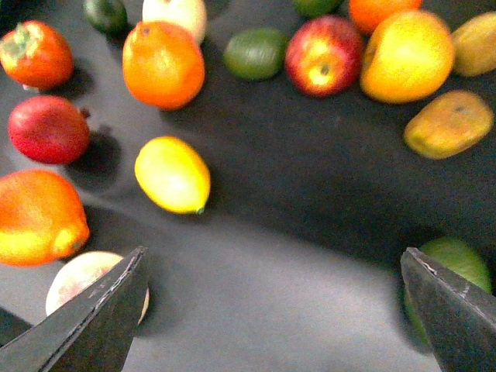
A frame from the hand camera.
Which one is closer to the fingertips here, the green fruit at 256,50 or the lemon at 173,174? lemon
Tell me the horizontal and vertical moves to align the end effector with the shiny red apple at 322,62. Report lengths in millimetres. right 67 and up 25
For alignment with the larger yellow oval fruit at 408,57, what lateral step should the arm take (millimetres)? right 140
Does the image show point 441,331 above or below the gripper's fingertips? below
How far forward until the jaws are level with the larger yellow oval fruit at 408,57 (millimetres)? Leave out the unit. 232
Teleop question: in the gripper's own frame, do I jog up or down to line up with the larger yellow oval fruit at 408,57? up
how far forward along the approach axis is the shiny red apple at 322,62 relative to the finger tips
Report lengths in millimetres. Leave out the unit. 260
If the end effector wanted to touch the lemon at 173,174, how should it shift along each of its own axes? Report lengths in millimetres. left 78, down 61 and forward 178
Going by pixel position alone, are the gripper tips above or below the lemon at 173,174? below
